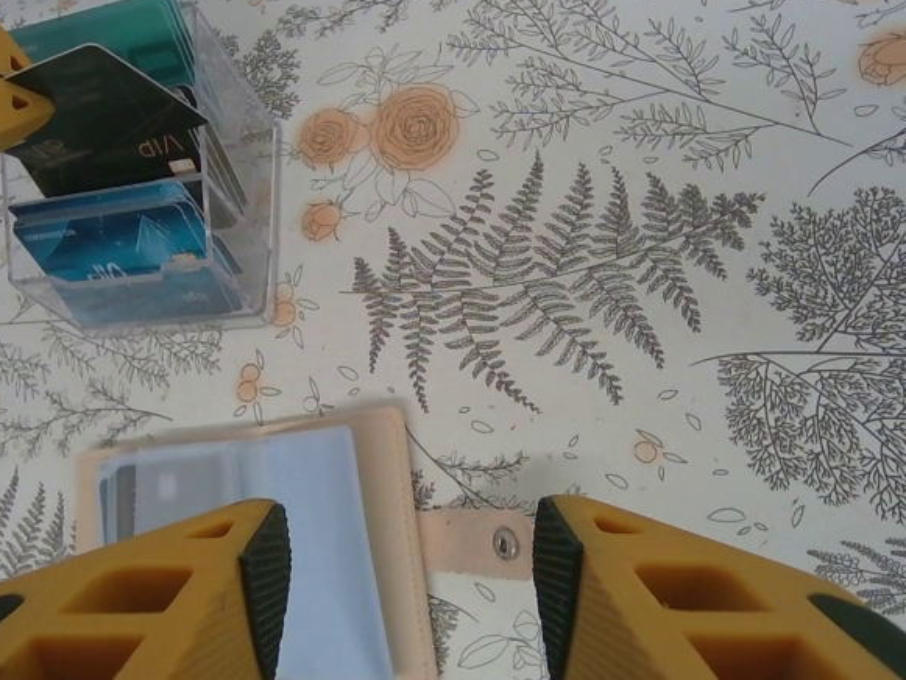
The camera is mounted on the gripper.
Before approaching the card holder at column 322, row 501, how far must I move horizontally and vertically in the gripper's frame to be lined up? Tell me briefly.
Go 1 inch to the left and 4 inches down.
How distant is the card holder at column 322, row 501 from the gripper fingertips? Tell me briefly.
It's 6 inches.
